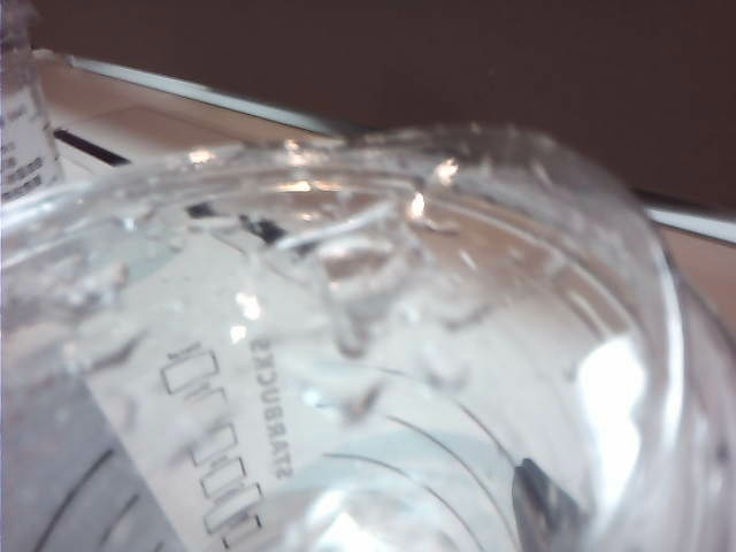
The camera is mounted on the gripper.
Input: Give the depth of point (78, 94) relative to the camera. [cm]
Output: 61.0cm.
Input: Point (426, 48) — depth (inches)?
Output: 12.6in.
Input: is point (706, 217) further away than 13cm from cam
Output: Yep.
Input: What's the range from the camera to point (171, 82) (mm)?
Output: 581mm.
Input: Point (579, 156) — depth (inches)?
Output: 11.4in.
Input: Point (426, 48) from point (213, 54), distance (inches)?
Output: 9.7in.
